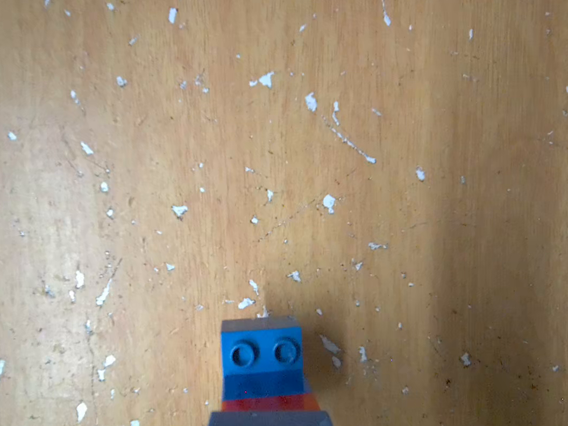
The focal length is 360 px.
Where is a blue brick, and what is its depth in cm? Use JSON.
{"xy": [261, 345], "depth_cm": 13.2}
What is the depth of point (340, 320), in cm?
19.9
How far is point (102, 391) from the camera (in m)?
0.193
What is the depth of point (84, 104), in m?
0.177
